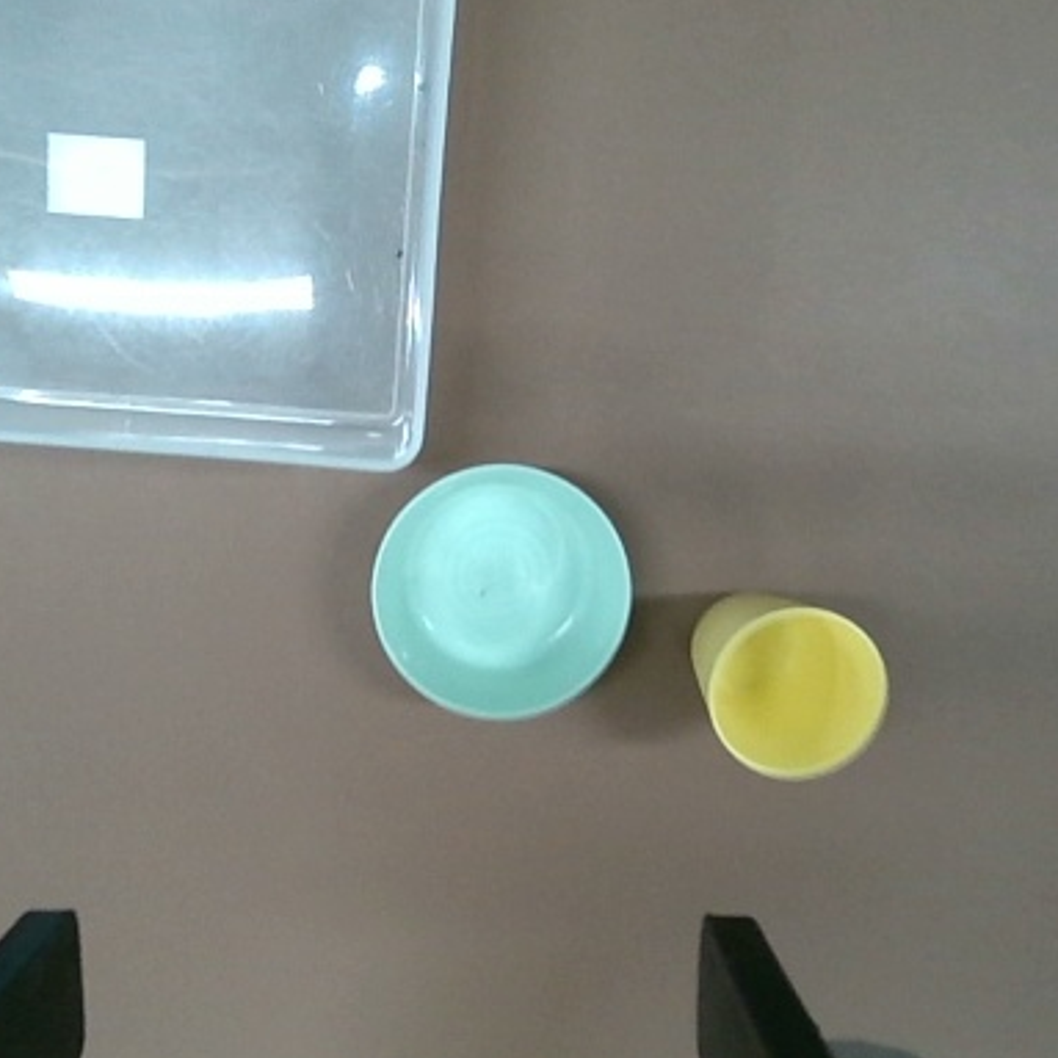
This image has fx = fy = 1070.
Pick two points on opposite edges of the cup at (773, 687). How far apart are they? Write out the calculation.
Real size ~ 8.1 cm
Endpoints: (700, 687), (885, 687)
Size in the image = 885 - 700 = 185 px
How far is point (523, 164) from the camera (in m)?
0.50
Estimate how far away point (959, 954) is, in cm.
57.9
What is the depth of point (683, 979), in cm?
58.0
